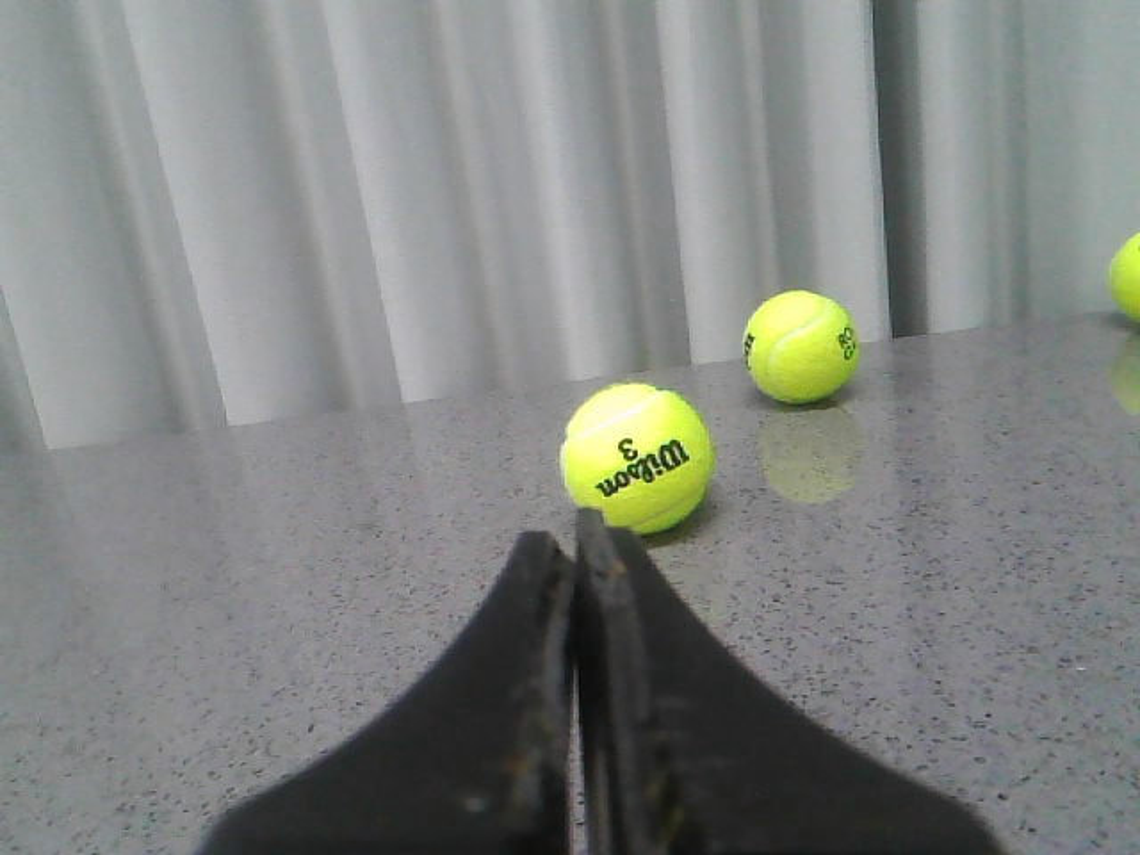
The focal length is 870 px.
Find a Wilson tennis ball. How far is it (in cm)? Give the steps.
Position in the image: (638, 458)
Opposite edges: (565, 435), (708, 478)
Apparent size = √((708 − 565)² + (478 − 435)²) = 149 px
Physical size ≈ 6.5 cm
Depth = focal length × physical size ÷ apparent size = 870 × 6.5 ÷ 149 = 38.0 cm
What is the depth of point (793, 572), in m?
0.343
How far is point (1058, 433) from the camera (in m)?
0.430
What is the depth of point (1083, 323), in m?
0.603
